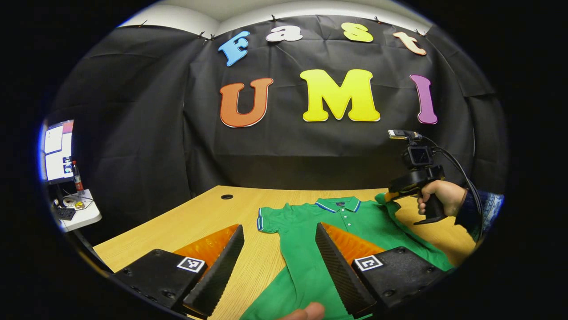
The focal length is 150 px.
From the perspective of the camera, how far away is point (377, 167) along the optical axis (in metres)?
0.60

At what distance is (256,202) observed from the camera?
545mm

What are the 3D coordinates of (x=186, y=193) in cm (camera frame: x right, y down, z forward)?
(-61.6, 24.1, 72.7)

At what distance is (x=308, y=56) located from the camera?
557mm

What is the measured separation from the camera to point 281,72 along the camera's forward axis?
61.0 centimetres

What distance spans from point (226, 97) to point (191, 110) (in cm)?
25.0

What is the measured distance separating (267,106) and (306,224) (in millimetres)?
591

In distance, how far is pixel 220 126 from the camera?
68.9 centimetres

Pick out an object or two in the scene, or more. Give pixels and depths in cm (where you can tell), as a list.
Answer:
- monitor (59, 151)
- small side desk (80, 216)
- wooden table (203, 218): 39.3 cm
- green polo shirt (310, 240): 29.0 cm

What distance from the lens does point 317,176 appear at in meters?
0.64

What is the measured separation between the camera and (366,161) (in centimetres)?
60.5

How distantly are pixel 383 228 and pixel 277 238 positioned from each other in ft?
1.01

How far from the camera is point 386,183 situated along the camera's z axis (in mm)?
609

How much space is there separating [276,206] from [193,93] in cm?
88.0

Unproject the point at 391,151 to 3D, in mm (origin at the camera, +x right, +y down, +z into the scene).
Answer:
(536, -47, 567)
